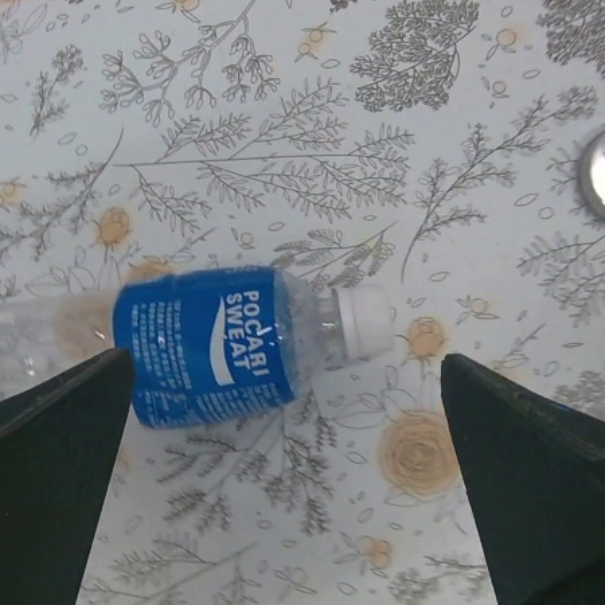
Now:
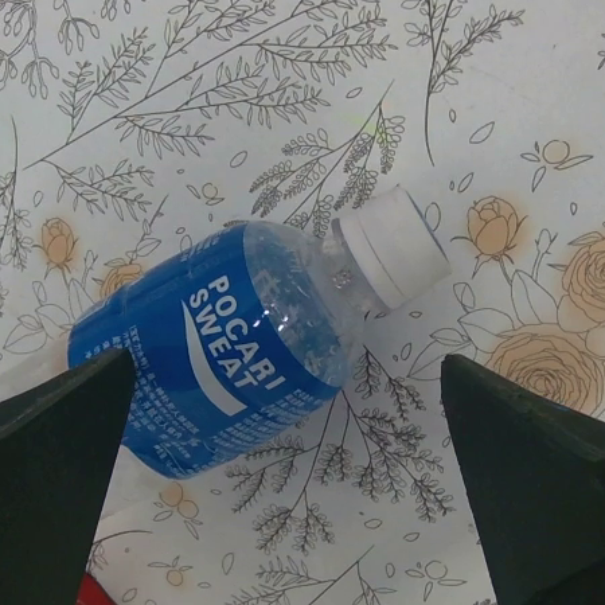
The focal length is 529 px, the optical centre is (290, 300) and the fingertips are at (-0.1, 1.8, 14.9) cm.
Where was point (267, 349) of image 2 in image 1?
[267, 347]
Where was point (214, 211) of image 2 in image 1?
[243, 253]
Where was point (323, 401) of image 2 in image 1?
[281, 402]
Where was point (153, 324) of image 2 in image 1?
[193, 303]
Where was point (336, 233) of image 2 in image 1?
[334, 297]
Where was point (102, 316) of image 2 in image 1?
[152, 286]
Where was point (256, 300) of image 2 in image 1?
[272, 314]
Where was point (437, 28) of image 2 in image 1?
[434, 203]
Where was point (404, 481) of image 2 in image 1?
[300, 497]
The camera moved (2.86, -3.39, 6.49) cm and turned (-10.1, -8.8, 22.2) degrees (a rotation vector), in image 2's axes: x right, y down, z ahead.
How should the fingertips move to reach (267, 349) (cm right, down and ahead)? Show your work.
In image 1: (267, 347)
Lens distortion: small
Without the rotation = (267, 347) rotated by (10.1, 8.8, -22.2) degrees = (348, 245)
Parallax in y = 245 − 349 = -104 px
Pixels from centre = 245 − 300 = -55 px
Depth = (focal length × move down − pixels from centre × move ahead) / parallax = (529 × (-3.39) − (-55) × 6.49) / (-104) = (-1793.31 − (-356.95)) / (-104) = -1436.36 / (-104) = 13.8 cm
Right of the camera = (x − centre x) × depth / focal length = (267 − 290) × 13.8 / 529 = -0.6 cm
Down from the camera = (y − centre y) × depth / focal length = (349 − 300) × 13.8 / 529 = 1.3 cm
Offset = (right, down, depth) − fingertips = (-0.6, 1.3, 13.8) − (-0.1, 1.8, 14.9) = (-0.5, -0.5, -1.1) cm
Between the fingers? maybe
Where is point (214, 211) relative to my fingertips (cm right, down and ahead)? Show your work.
In image 1: (243, 253)
Lens distortion: small
Without the rotation = (243, 253) rotated by (10.1, 8.8, -22.2) degrees = (290, 165)
Parallax in x = 290 − 214 = 76 px
Pixels from centre = 290 − 290 = 0 px
Depth = (focal length × move right − pixels from centre × move ahead) / parallax = (529 × 2.86 − 0 × 6.49) / 76 = (1512.94 − 0) / 76 = 1512.94 / 76 = 19.9 cm
Right of the camera = (x − centre x) × depth / focal length = (214 − 290) × 19.9 / 529 = -2.9 cm
Down from the camera = (y − centre y) × depth / focal length = (211 − 300) × 19.9 / 529 = -3.3 cm
Offset = (right, down, depth) − fingertips = (-2.9, -3.3, 19.9) − (-0.1, 1.8, 14.9) = (-2.8, -5.1, 5.0) cm
Between the fingers? no
